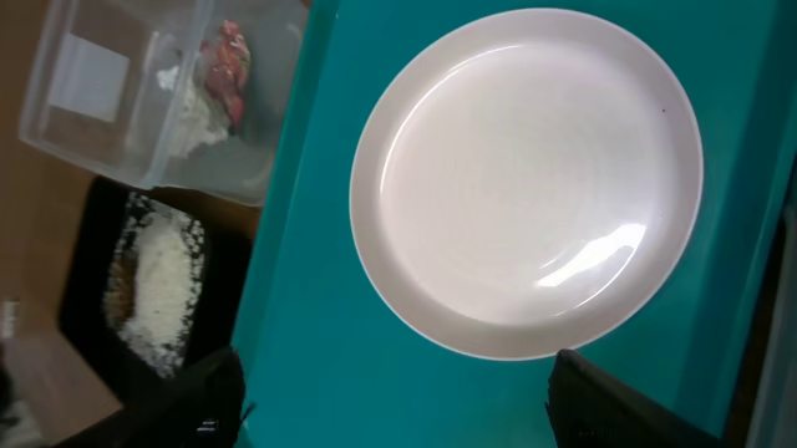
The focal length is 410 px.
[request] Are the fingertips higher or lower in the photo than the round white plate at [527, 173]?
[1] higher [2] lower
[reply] [2]
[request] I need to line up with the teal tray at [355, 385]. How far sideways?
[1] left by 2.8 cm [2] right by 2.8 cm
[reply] [1]
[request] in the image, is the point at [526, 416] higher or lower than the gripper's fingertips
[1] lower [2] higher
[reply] [1]
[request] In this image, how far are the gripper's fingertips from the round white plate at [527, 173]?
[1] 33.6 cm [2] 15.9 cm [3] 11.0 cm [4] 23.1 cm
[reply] [2]
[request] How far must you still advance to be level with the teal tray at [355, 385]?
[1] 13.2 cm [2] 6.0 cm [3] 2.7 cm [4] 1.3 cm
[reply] [1]
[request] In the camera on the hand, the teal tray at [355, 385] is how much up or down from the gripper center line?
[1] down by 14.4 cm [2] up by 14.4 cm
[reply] [1]
